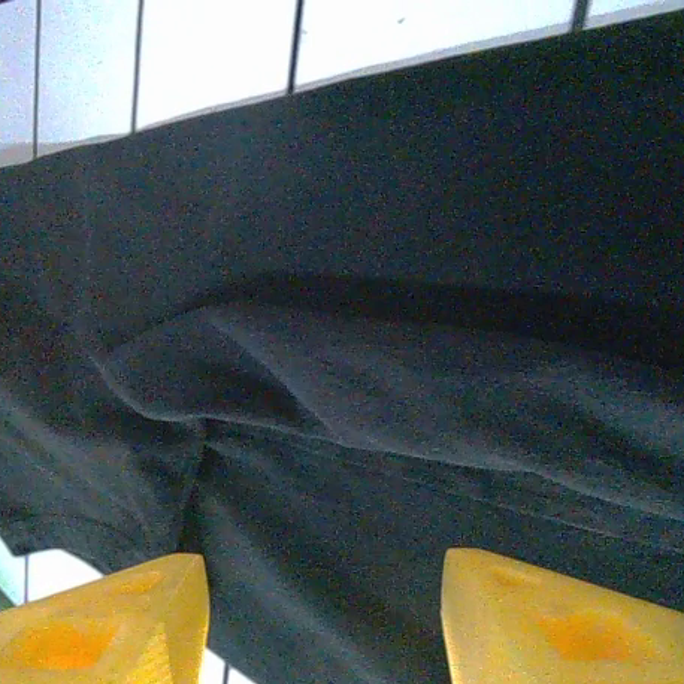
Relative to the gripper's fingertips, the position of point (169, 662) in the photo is lower.
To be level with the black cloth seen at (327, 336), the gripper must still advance 0.10 metres.
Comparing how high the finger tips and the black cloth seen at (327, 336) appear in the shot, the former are lower.
